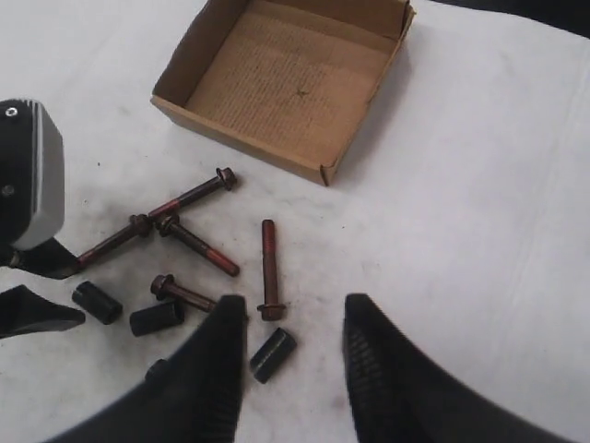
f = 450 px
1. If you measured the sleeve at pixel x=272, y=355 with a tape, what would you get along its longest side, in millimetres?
36 mm
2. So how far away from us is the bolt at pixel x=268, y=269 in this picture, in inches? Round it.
13 in
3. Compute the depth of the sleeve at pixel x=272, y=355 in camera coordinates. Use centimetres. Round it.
30 cm
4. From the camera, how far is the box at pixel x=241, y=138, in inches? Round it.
13 in
